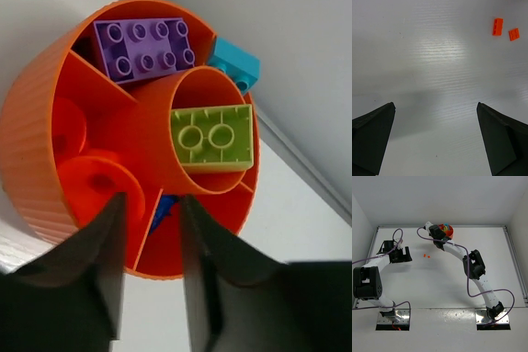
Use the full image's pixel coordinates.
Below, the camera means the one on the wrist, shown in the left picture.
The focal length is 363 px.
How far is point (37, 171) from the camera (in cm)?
15.7
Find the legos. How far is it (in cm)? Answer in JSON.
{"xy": [213, 138], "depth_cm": 18.9}
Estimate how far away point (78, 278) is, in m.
0.062
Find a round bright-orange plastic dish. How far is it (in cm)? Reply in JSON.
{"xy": [24, 150], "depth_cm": 16.4}
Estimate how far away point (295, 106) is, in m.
0.439
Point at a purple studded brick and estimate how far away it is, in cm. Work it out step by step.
Location: (144, 49)
Opposite edges: (138, 19), (150, 78)
Size in the image = √((150 - 138)² + (78 - 19)²) = 60 px
Actual size ≈ 3.1 cm
Depth = focal length × actual size / size in the image = 363 × 3.1 / 60 = 18.8 cm
